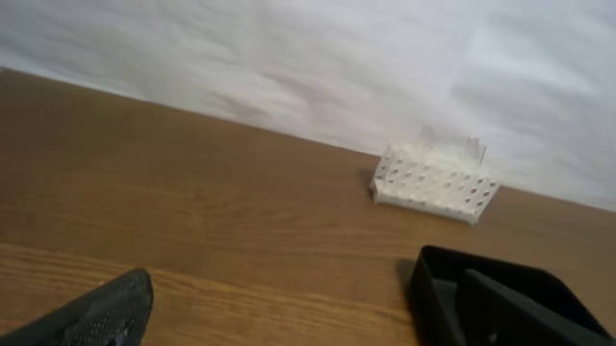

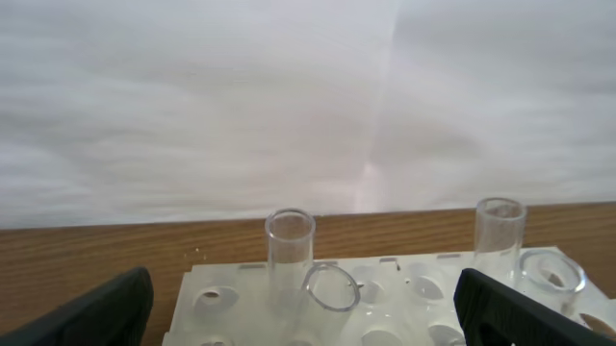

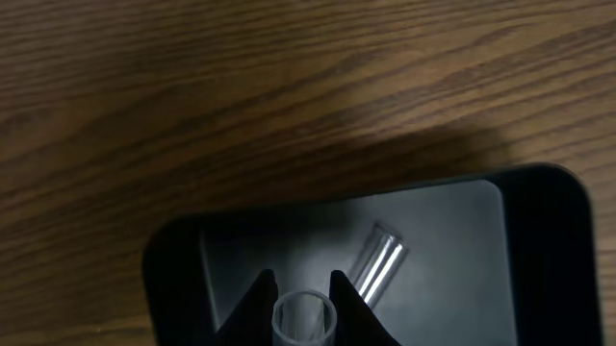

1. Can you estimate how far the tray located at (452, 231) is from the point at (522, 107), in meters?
0.079 m
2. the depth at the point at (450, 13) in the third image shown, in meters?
0.170 m
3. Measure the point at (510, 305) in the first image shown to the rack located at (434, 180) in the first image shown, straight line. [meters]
0.448 m
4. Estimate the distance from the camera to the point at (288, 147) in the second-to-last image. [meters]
0.274 m
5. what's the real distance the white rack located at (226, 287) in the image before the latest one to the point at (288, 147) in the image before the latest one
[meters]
0.160 m
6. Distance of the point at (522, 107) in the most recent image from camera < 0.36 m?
yes
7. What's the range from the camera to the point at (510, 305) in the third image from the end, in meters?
0.072 m
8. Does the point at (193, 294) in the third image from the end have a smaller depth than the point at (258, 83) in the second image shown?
no
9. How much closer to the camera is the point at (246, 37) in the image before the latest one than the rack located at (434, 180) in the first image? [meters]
0.267 m
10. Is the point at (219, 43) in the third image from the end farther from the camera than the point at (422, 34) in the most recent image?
yes
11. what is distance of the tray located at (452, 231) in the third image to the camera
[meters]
0.171 m
